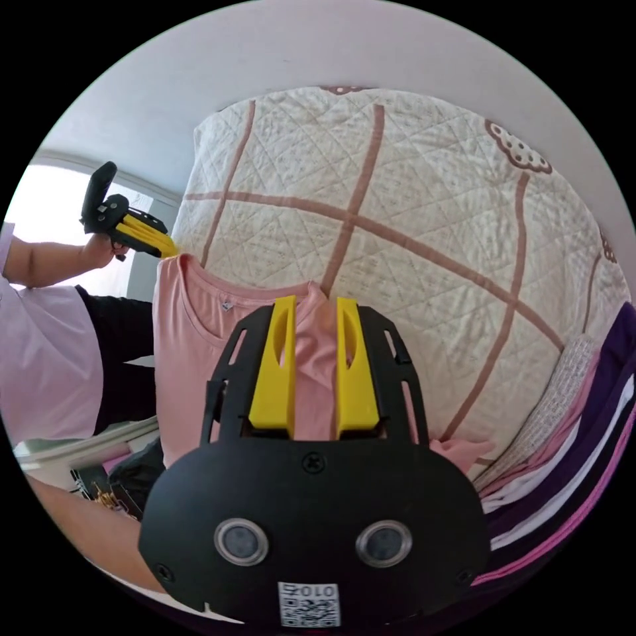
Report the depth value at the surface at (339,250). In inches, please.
Its depth is about 7 in.
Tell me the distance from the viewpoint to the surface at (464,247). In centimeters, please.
It's 14 cm away.
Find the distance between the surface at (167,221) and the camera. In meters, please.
It's 0.76 m away.
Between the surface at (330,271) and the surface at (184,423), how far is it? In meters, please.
Close to 0.38 m.
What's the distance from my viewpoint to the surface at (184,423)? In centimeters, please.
It's roughly 28 cm from the lens.
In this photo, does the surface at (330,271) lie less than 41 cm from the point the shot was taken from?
yep
